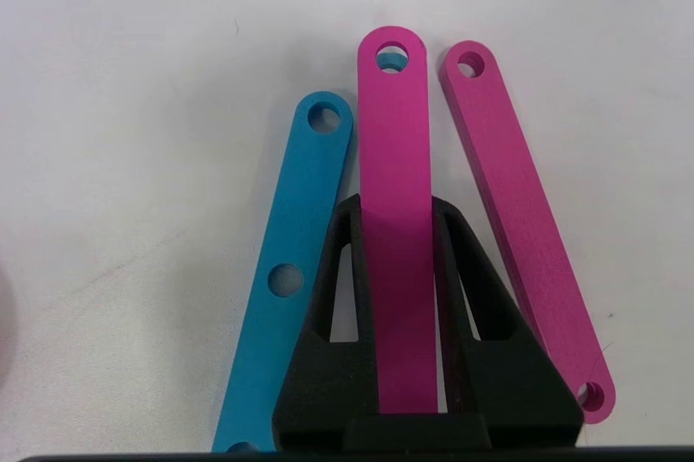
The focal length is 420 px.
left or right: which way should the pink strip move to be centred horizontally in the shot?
Left.

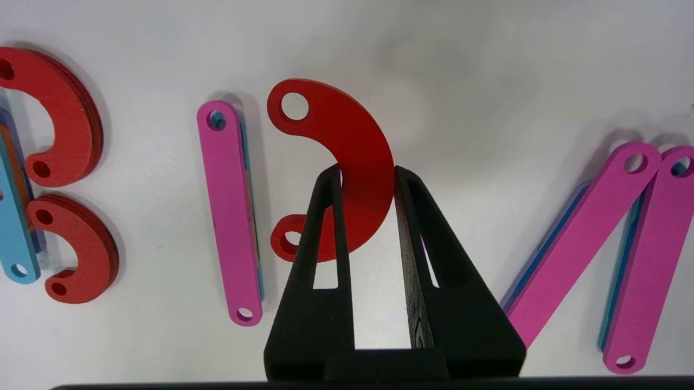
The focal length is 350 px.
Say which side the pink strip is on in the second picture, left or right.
Left.

